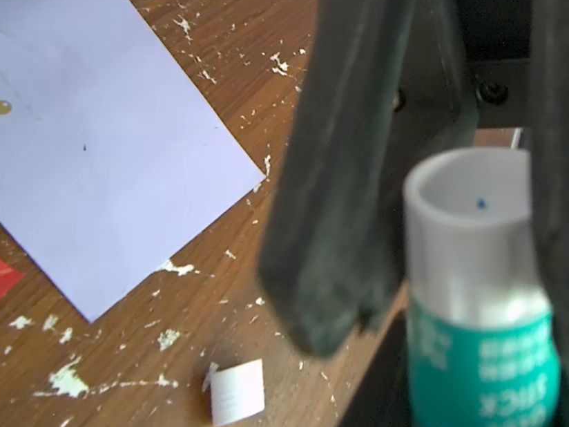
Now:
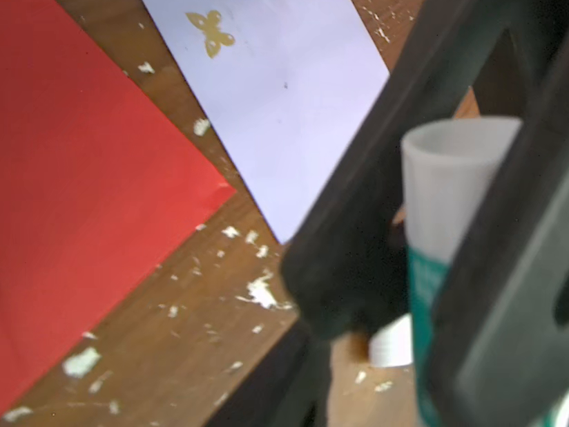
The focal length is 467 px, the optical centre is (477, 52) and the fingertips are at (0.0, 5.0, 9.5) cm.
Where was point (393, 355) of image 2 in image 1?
[240, 408]
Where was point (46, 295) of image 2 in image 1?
out of view
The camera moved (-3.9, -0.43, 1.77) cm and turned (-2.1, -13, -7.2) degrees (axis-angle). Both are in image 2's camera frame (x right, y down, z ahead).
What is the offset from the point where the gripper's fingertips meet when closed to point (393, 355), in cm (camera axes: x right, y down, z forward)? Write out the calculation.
In image 1: (240, 408)
Lens distortion: small
Without the rotation = (240, 408) rotated by (2.1, 13, 7.2) degrees = (329, 330)
Parallax in x = 329 - 393 = -64 px
Pixels from centre = 329 - 477 = -148 px
Depth = (focal length · move right - pixels from centre · move ahead) / parallax = (467 · (-3.9) - (-148) · 1.77) / (-64) = (-1821.3 - (-261.96)) / (-64) = -1559.34 / (-64) = 24.4 cm
Right of the camera ≈ -4.4 cm
Down from the camera ≈ 14.7 cm
From the fingertips = (right, down, depth) - fingertips = (-4.4, 14.7, 24.4) - (0.0, 5.0, 9.5) = (-4.4, 9.7, 14.9) cm
Between the fingers? no
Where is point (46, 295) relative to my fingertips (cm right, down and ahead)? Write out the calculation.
In image 1: out of view, so can't triangulate
Estimated depth ≈ 18.0 cm
Right of the camera ≈ -16.7 cm
Down from the camera ≈ 8.7 cm
From the fingertips = (right, down, depth) - fingertips = (-16.7, 8.7, 18.0) - (0.0, 5.0, 9.5) = (-16.7, 3.7, 8.5) cm
Between the fingers? no
